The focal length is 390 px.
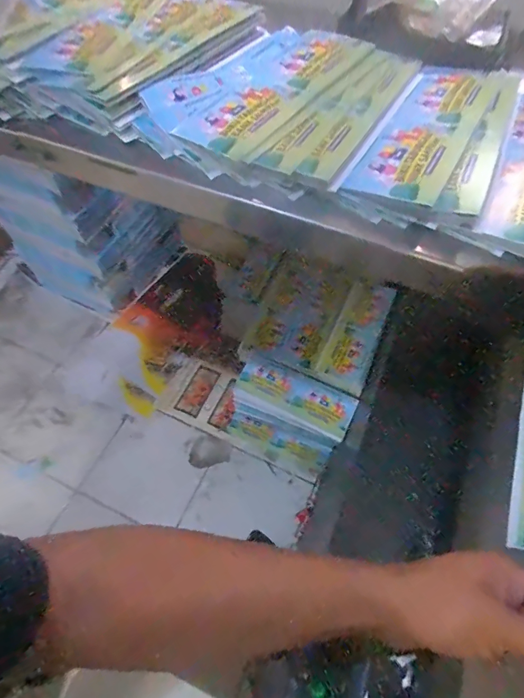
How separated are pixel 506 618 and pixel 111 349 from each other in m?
1.375

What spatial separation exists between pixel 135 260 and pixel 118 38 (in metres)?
0.847

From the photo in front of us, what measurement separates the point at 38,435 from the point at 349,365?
97.7cm

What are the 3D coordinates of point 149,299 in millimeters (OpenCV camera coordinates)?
(-424, -186, 1478)

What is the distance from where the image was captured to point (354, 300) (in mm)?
1110

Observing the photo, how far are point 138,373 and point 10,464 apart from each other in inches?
17.83

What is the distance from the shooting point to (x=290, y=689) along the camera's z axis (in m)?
0.406

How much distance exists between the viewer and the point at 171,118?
47.9 centimetres

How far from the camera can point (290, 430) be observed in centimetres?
120.3

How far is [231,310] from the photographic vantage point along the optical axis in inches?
53.44

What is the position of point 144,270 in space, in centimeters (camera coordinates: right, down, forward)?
(-42.1, -28.3, 141.1)

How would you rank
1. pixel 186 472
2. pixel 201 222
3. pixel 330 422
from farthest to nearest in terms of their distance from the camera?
pixel 201 222, pixel 186 472, pixel 330 422

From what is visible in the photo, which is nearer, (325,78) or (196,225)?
(325,78)

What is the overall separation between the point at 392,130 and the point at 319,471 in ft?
3.018

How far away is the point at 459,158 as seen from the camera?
43.2 cm

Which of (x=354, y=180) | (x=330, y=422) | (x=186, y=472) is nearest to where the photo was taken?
(x=354, y=180)

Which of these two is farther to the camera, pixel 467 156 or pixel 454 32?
pixel 454 32

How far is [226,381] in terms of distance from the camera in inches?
51.08

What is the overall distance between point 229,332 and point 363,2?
3.049 ft

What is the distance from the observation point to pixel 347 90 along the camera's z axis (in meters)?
0.505

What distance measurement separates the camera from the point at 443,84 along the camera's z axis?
0.522 m

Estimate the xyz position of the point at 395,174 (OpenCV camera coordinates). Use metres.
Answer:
(0.144, -0.188, 0.424)

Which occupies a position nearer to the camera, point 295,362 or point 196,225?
point 295,362
